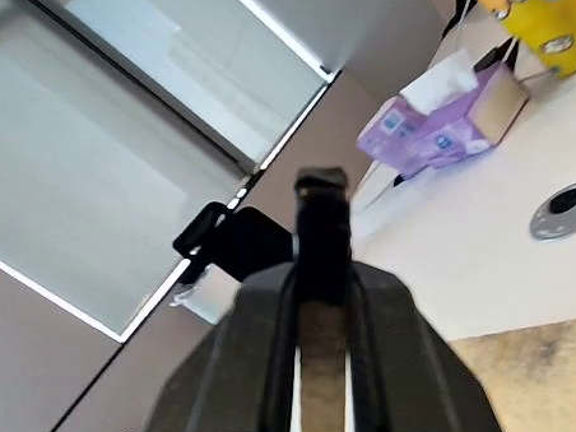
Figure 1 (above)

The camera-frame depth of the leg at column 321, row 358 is 91mm.
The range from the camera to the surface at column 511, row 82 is 505mm.
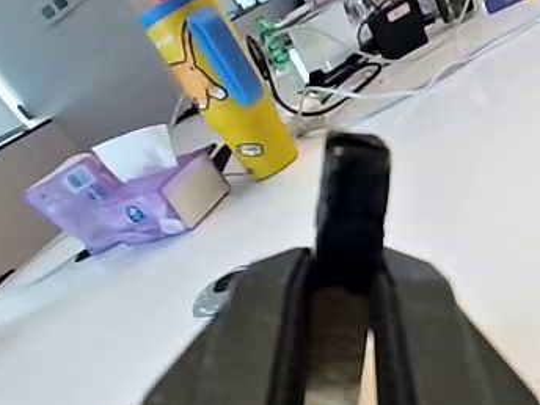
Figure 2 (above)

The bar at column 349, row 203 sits 86mm from the camera.
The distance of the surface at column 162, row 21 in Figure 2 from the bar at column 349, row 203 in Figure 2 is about 426mm.
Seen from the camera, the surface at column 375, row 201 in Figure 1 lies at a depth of 731mm.
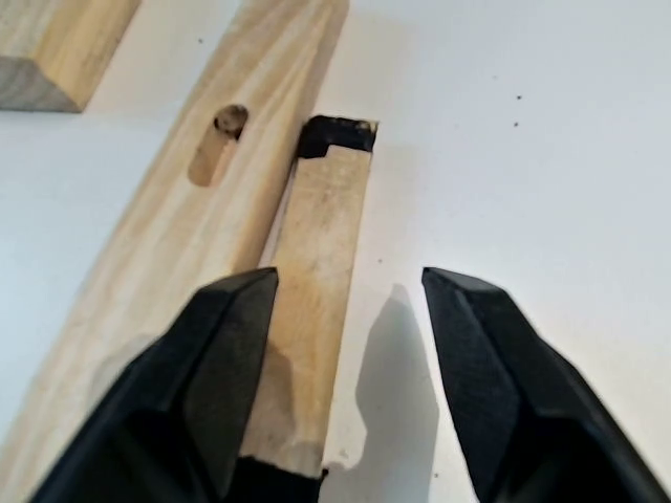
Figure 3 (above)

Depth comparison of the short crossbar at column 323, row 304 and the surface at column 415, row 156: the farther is the surface at column 415, row 156.
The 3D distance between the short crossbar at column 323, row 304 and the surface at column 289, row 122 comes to 76mm.
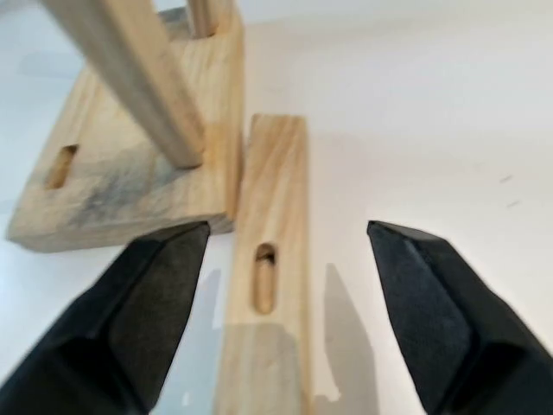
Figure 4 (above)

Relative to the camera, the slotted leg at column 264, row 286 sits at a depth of 115mm.
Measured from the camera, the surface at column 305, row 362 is 98mm away.
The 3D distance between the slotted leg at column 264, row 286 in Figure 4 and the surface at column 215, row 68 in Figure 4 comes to 162mm.
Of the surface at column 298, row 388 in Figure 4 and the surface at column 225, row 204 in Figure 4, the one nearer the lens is the surface at column 298, row 388 in Figure 4.
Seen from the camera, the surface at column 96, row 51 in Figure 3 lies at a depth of 154mm.
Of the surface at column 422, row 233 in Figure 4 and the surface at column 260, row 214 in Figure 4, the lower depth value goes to the surface at column 422, row 233 in Figure 4.
